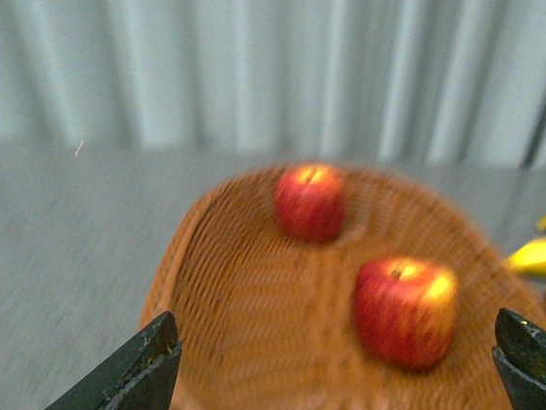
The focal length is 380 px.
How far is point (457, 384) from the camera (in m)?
0.239
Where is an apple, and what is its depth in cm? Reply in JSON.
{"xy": [405, 303], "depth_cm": 22.5}
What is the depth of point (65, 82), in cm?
60.8
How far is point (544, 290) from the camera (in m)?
0.351
